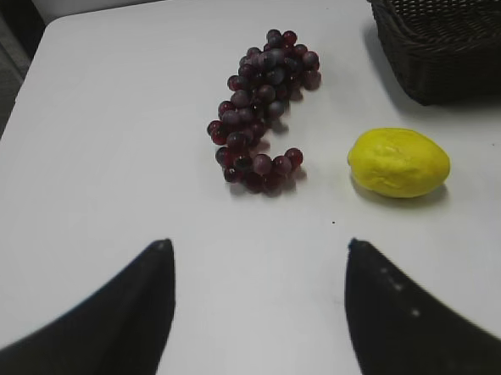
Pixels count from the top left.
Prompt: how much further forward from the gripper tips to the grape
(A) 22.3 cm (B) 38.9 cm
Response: B

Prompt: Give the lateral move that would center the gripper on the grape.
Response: 0.5 cm to the right

